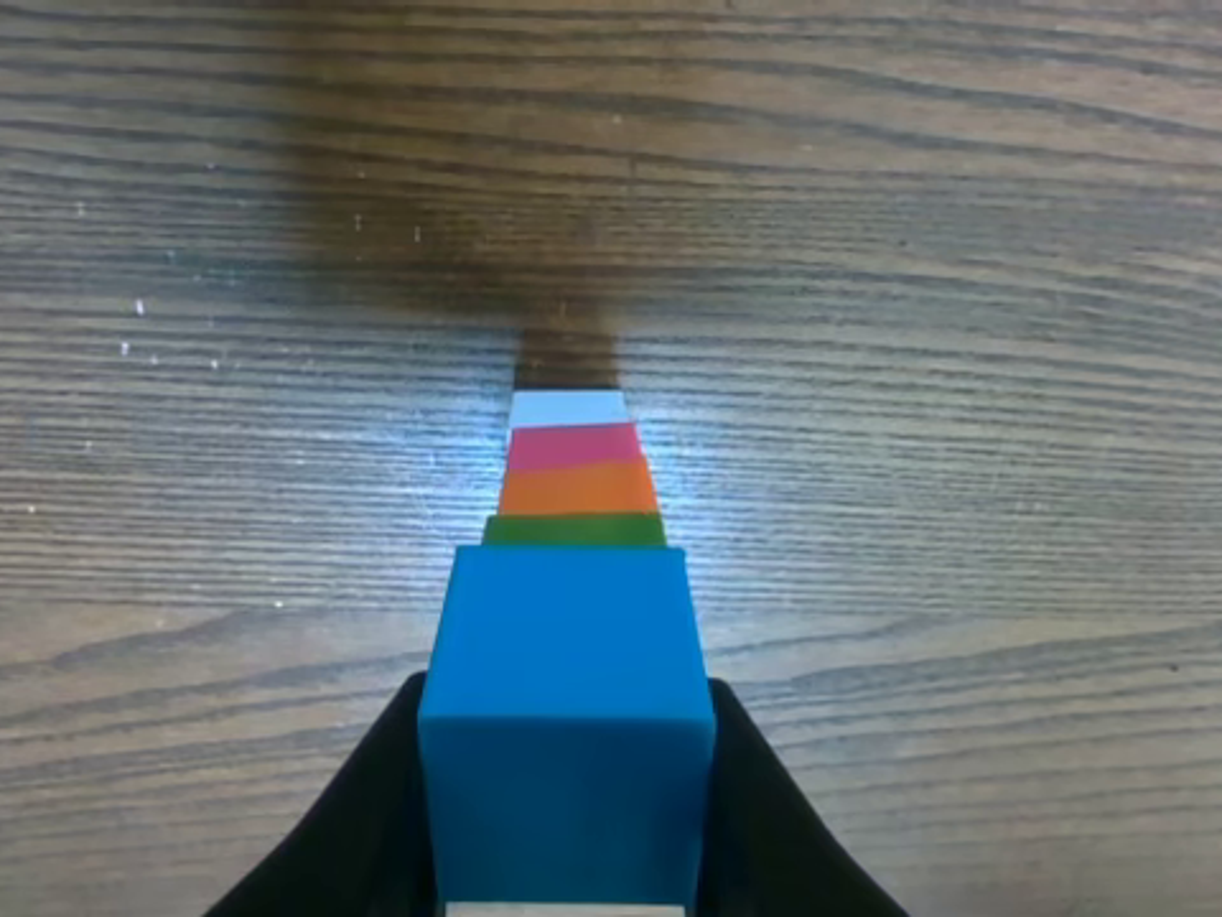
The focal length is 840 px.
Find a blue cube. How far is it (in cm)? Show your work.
Location: (568, 727)
Endpoints: (421, 722), (713, 726)
Size in the image = √((713 - 421)² + (726 - 722)²) = 292 px
Actual size ≈ 2.8 cm
Distance from the camera = focal length · actual size / size in the image = 840 · 2.8 / 292 = 8.1 cm
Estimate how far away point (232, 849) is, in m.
0.248
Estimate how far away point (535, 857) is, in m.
0.085
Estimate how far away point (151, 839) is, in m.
0.246
